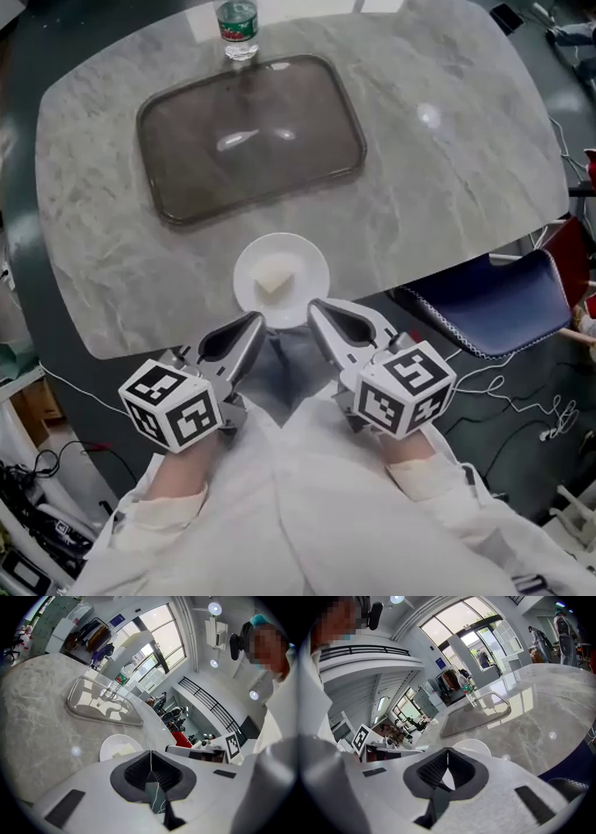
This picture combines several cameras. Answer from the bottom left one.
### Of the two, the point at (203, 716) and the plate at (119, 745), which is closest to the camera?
The plate at (119, 745), I think.

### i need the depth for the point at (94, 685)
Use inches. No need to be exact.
The camera is 11 inches from the point at (94, 685).

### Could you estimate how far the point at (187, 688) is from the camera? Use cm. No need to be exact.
The depth is 450 centimetres.

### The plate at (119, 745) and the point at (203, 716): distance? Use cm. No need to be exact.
Approximately 496 centimetres.

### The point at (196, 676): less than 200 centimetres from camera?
no

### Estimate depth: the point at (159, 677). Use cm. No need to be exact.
Roughly 302 centimetres.

